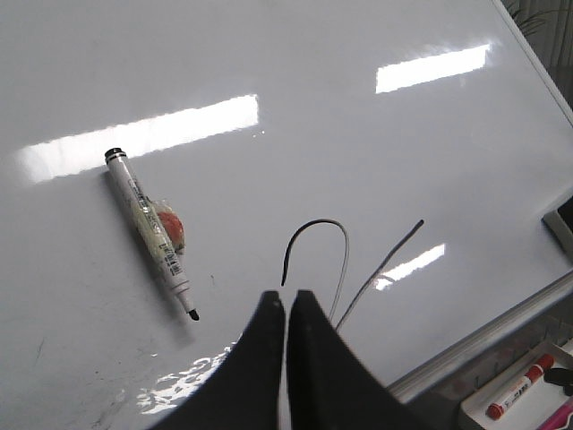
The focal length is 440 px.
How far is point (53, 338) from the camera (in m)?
0.274
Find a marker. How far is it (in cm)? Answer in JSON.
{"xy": [148, 223], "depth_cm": 30.4}
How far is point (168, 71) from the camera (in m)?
0.376
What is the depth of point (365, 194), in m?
0.420
